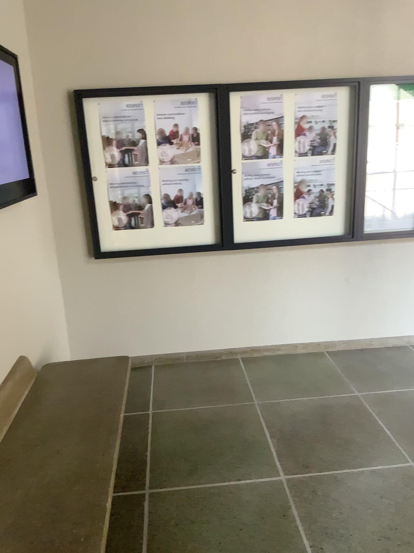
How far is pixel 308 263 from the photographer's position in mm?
3502

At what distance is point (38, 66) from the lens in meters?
2.96

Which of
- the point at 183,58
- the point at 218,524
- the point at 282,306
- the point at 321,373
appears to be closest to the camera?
the point at 218,524

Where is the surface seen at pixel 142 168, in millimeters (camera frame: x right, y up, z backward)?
(-442, 706, -3189)

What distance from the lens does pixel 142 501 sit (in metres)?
2.17

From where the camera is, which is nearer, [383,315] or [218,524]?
[218,524]

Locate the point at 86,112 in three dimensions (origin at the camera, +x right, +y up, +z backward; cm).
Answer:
(-80, 105, -306)

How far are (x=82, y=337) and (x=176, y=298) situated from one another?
0.78 m

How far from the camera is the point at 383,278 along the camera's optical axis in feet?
11.7

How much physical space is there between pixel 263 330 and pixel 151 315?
0.88 metres

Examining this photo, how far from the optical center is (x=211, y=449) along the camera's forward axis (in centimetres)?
252

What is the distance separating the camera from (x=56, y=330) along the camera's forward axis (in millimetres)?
3041

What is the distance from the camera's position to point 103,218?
10.7 ft

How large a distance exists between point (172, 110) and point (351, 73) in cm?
125

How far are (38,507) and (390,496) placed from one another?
5.11 feet

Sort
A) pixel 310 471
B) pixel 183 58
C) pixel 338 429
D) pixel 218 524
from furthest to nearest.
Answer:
1. pixel 183 58
2. pixel 338 429
3. pixel 310 471
4. pixel 218 524

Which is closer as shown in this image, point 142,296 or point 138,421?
point 138,421

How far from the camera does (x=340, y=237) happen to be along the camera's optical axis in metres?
3.46

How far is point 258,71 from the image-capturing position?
10.1ft

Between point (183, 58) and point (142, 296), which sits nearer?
point (183, 58)

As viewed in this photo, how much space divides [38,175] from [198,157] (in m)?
1.09

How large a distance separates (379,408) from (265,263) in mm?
1265

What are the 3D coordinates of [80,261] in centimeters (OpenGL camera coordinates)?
(-91, 7, -332)
